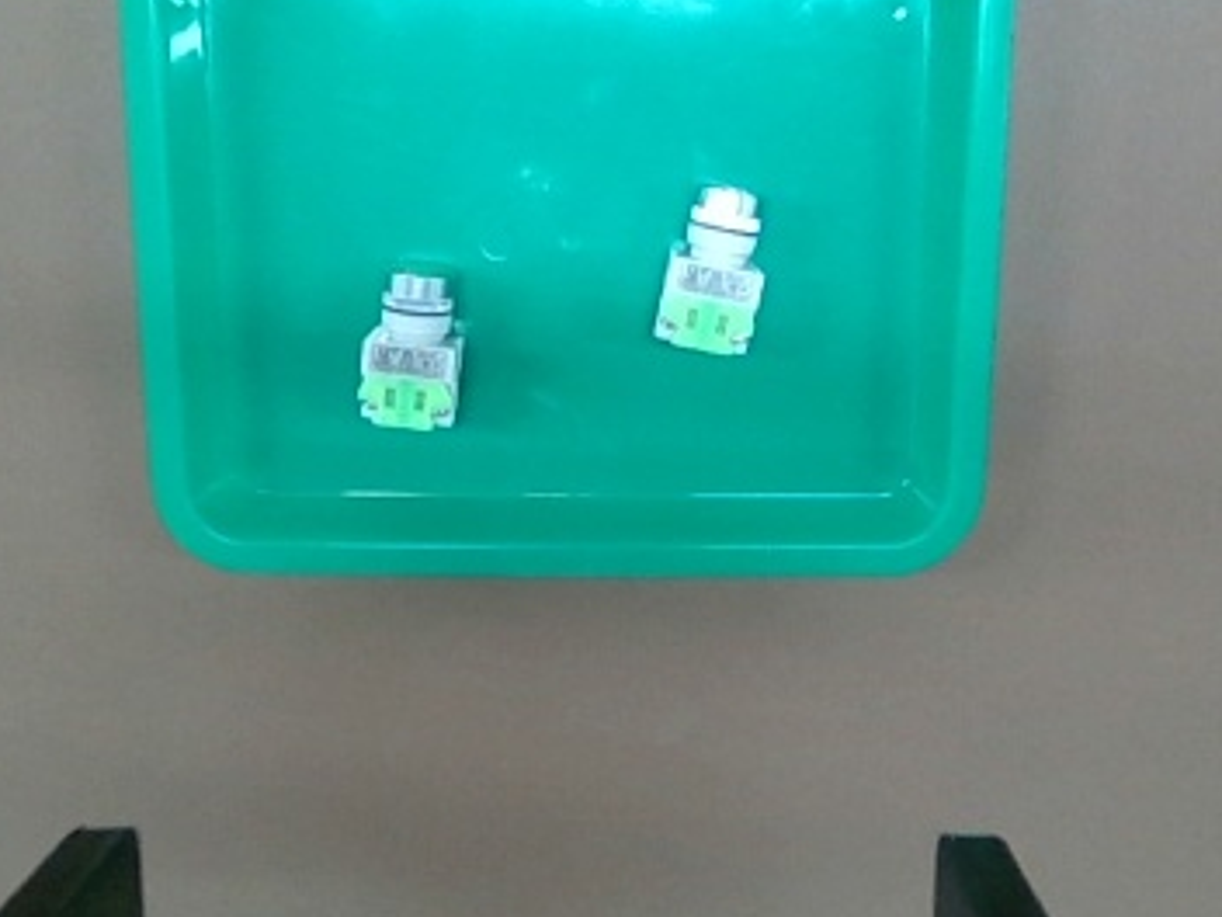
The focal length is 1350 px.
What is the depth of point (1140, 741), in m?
0.594
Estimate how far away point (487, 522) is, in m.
0.554
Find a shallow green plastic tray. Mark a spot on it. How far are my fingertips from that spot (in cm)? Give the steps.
Where the fingertips would meet: at (544, 864), depth ≈ 16.4 cm
Shallow green plastic tray: at (484, 88), depth ≈ 53.2 cm
Forward = object depth - fingertip depth = 53.2 - 16.4 = 36.8 cm
Right of the fingertips ≈ -4.7 cm
Down from the fingertips ≈ -16.8 cm
Distance = √(forward² + right² + down²) = √(36.8² + (-4.7)² + (-16.8)²) = 40.7 cm
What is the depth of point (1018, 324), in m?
0.555
